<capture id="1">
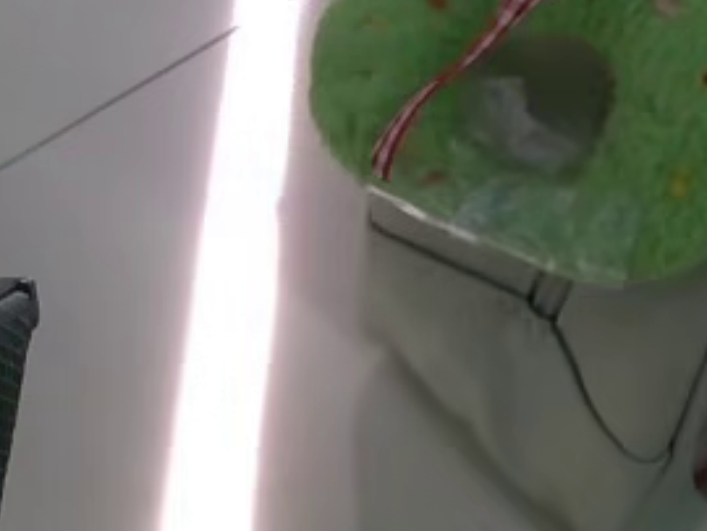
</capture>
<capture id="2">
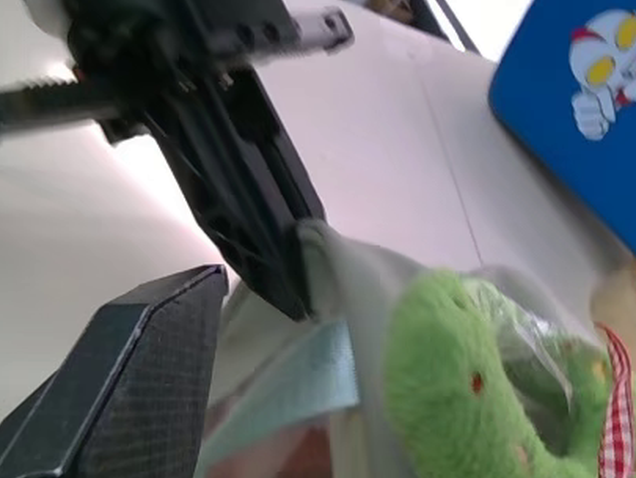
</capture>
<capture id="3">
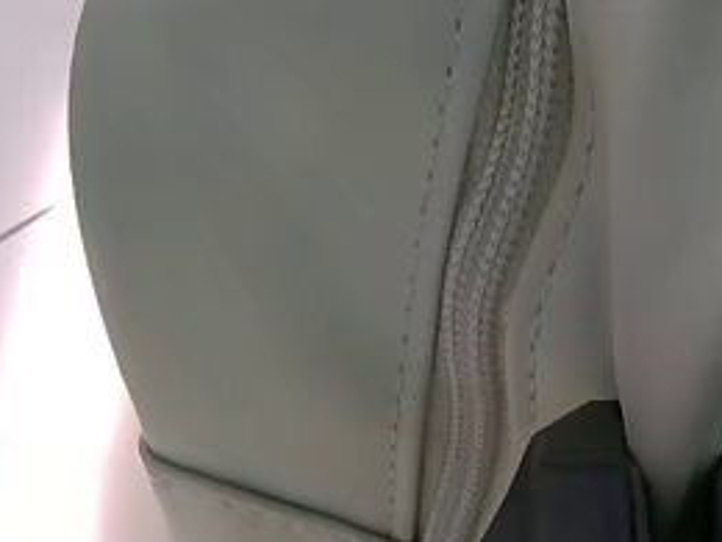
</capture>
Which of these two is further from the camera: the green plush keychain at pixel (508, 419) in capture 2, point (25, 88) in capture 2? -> Point (25, 88) in capture 2
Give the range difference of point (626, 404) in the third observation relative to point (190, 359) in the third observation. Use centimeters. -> -4.3 cm
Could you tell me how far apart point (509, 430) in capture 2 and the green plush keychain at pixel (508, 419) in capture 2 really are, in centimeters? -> 0.2 cm
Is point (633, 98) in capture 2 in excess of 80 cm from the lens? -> No
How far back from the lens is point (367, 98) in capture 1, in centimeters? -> 17.5 cm
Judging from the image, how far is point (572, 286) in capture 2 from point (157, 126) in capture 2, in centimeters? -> 40.2 cm
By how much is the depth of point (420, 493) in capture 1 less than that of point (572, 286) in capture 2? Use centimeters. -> 21.9 cm
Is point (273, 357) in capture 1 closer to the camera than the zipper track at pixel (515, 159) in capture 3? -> No
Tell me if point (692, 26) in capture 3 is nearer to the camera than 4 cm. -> No
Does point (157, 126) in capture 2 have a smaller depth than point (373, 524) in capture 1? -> Yes
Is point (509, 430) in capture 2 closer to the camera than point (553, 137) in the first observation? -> Yes
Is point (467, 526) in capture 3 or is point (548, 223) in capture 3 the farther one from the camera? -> Point (467, 526) in capture 3
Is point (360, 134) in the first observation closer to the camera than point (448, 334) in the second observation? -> No
